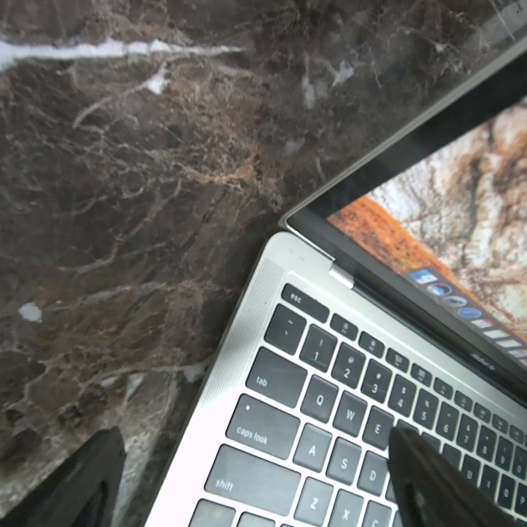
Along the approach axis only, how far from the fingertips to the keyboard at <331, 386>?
Approx. 4.0 cm

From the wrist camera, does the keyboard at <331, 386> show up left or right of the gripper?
Right

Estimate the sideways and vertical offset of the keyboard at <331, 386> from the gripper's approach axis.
Right: 3.5 cm, down: 2.1 cm

